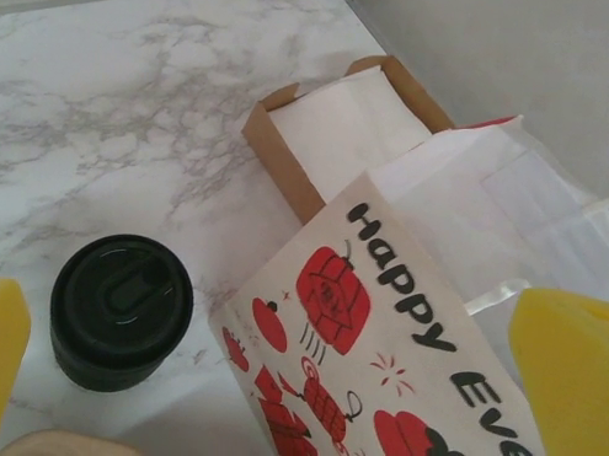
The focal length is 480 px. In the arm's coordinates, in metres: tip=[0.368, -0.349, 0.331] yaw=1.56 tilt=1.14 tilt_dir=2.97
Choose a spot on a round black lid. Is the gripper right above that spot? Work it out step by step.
Round black lid: pixel (123, 293)
Going straight down, the gripper lands at: (121, 431)
Error right in the image ≈ -0.020 m
Error up in the image ≈ 0.069 m
Image right, in the arm's axes = (cos(yaw), sin(yaw)) = (cos(1.56), sin(1.56)) = (0.011, 1.000)
Image up, in the arm's axes = (-sin(yaw), cos(yaw)) = (-1.000, 0.011)
Move = error right × image right + error up × image up = -0.020 × (0.011, 1.000) + 0.069 × (-1.000, 0.011) = (-0.069, -0.019) m
Goal = tip + move = (0.368, -0.349) + (-0.069, -0.019) = (0.299, -0.368) m
Length of the move = √((-0.069)² + (-0.019)²) = 0.072 m
Lined up (within 0.02 m)? 0.072 ≥ 0.02, so no
